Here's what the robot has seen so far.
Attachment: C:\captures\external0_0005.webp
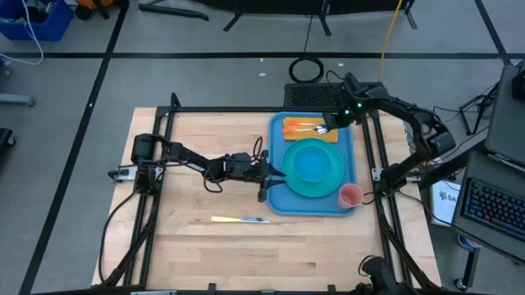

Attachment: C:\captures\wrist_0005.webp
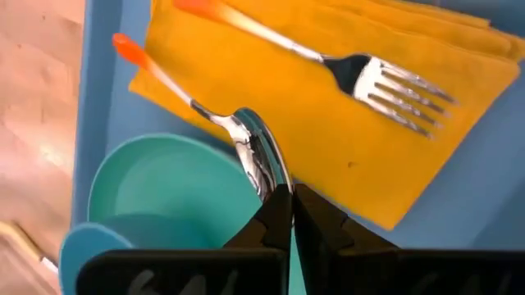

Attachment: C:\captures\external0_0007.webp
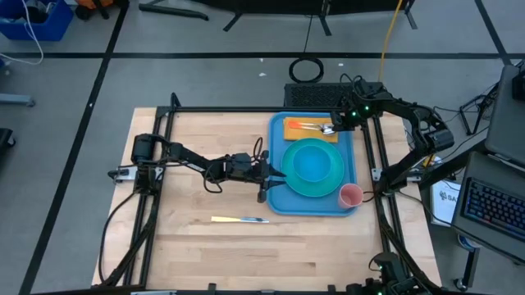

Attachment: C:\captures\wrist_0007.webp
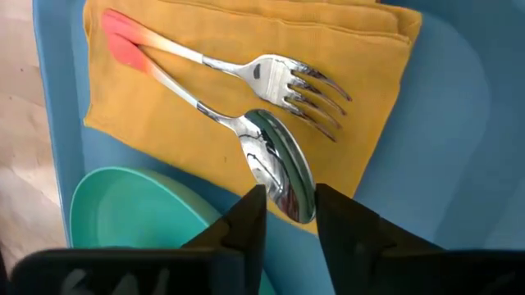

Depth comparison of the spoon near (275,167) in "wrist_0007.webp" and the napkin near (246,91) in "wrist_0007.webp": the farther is the napkin.
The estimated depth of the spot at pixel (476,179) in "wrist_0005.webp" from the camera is 5.4 in.
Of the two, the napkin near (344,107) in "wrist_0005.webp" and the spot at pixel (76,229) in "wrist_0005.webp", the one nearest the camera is the napkin near (344,107) in "wrist_0005.webp".
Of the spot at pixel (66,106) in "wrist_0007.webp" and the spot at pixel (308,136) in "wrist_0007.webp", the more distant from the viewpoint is the spot at pixel (66,106) in "wrist_0007.webp".
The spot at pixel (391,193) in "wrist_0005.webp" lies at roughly 6.0 in from the camera.
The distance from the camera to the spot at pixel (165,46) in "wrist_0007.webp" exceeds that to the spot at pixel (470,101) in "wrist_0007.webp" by 2.5 in.
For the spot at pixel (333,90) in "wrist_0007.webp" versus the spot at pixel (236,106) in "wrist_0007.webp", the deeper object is the spot at pixel (236,106) in "wrist_0007.webp".
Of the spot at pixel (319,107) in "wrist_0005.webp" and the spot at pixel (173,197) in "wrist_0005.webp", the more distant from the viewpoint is the spot at pixel (173,197) in "wrist_0005.webp".
